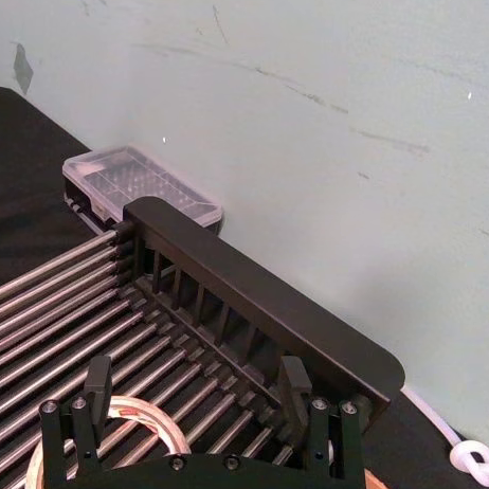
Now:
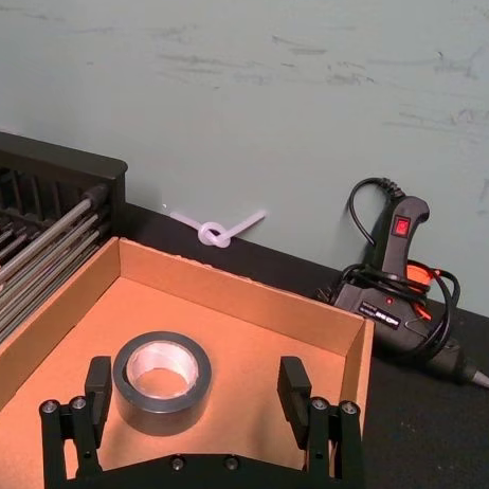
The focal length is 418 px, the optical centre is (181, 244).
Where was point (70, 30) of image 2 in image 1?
[351, 127]
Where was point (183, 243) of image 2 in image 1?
[422, 451]
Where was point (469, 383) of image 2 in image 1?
out of view
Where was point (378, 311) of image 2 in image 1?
out of view
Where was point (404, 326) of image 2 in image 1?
out of view
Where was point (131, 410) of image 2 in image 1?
out of view
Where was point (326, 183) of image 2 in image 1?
out of view
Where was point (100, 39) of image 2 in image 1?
[396, 155]
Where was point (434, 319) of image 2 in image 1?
out of view
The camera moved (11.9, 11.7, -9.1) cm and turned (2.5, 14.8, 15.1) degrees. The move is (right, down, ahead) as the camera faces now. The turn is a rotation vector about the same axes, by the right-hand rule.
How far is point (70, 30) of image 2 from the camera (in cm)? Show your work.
In image 1: (351, 127)
Lens distortion: small
With the camera's turn undone = (351, 127) rotated by (-2.5, -14.8, -15.1) degrees = (204, 129)
Parallax in x = 204 - 70 = 134 px
Pixels from centre = 204 - 181 = 23 px
Depth = (focal length × move right - pixels from centre × move ahead) / parallax = (418 × 11.9 - 23 × (-9.1)) / 134 = (4974.2 - (-209.3)) / 134 = 5183.5 / 134 = 38.7 cm
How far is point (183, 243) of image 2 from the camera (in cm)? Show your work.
In image 1: (422, 451)
Lens distortion: small
With the camera's turn undone = (422, 451) rotated by (-2.5, -14.8, -15.1) degrees = (340, 398)
Parallax in x = 340 - 183 = 157 px
Pixels from centre = 340 - 181 = 159 px
Depth = (focal length × move right - pixels from centre × move ahead) / parallax = (418 × 11.9 - 159 × (-9.1)) / 157 = (4974.2 - (-1446.9)) / 157 = 6421.1 / 157 = 40.9 cm
